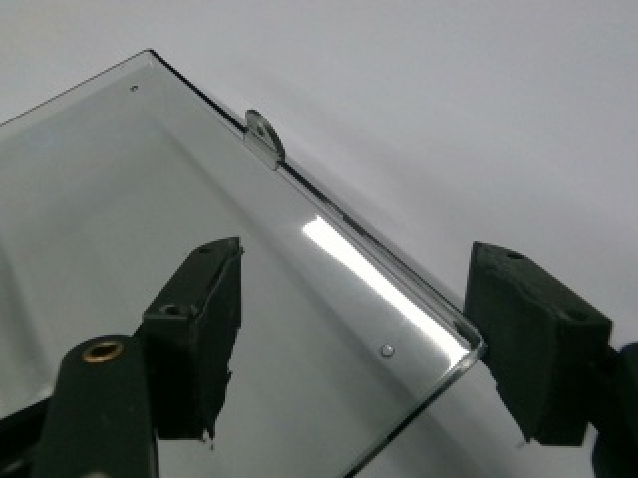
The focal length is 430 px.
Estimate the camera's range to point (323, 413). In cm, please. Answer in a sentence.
Point (323, 413) lies at roughly 11.3 cm from the camera.
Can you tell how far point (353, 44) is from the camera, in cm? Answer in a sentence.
Point (353, 44) lies at roughly 22.5 cm from the camera.
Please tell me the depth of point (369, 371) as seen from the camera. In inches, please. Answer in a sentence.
Point (369, 371) has a depth from the camera of 4.7 in.
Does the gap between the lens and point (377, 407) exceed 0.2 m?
No.
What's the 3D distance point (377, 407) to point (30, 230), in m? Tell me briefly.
Straight-line distance, point (377, 407) to point (30, 230): 0.174 m.
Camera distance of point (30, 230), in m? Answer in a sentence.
The depth of point (30, 230) is 0.192 m.
